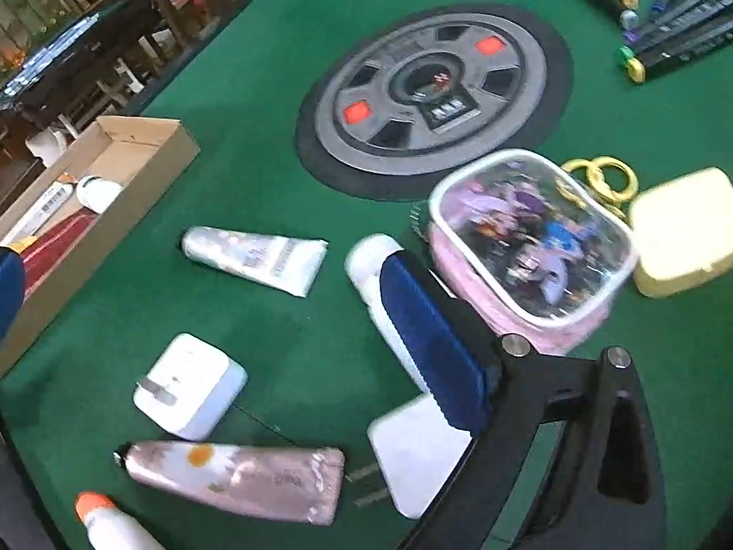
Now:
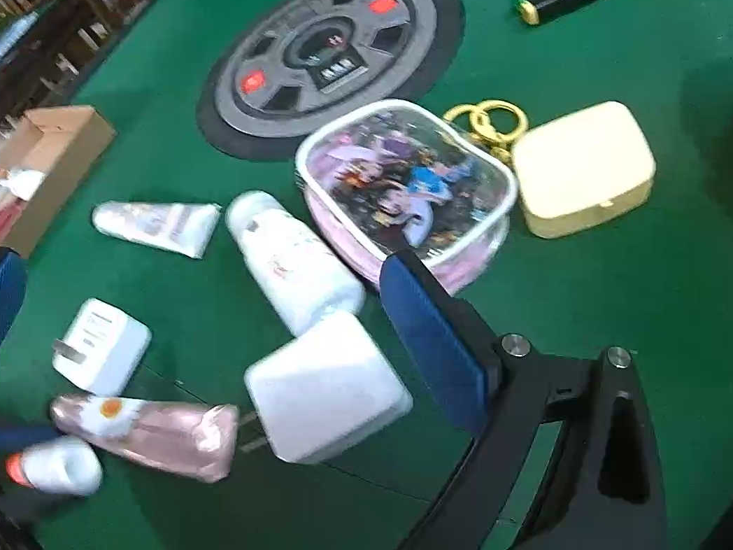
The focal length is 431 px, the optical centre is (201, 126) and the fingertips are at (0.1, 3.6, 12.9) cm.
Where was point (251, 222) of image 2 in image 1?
[378, 267]
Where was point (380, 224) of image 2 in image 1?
[518, 280]
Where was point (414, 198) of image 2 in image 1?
[549, 254]
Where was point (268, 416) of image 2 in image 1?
[390, 470]
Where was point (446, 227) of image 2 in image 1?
[579, 286]
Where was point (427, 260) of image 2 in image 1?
[562, 316]
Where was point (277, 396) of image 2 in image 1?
[404, 452]
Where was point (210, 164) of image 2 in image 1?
[313, 196]
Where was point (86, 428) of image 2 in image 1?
[168, 477]
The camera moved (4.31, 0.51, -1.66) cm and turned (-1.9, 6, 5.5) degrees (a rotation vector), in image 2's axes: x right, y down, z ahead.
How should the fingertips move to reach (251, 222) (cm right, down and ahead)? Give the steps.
Match in image 1: (378, 267)
Lens distortion: too large to triangulate
Depth by eye ≈ 20.1 cm
Right of the camera = (x - centre x) × depth / focal length = (251 - 201) × 20.1 / 431 = 2.3 cm
Down from the camera = (y - centre y) × depth / focal length = (222 - 126) × 20.1 / 431 = 4.5 cm
Offset = (right, down, depth) - fingertips = (2.3, 4.5, 20.1) - (0.1, 3.6, 12.9) = (2.2, 0.9, 7.2) cm
Would the fingertips close on that exact spot? no
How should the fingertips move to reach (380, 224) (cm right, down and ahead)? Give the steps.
Match in image 1: (518, 280)
Lens distortion: too large to triangulate
Depth by eye ≈ 15.5 cm
Right of the camera ≈ 7.0 cm
Down from the camera ≈ 3.8 cm
Offset = (right, down, depth) - fingertips = (7.0, 3.8, 15.5) - (0.1, 3.6, 12.9) = (6.9, 0.2, 2.6) cm
Would the fingertips close on that exact spot? no
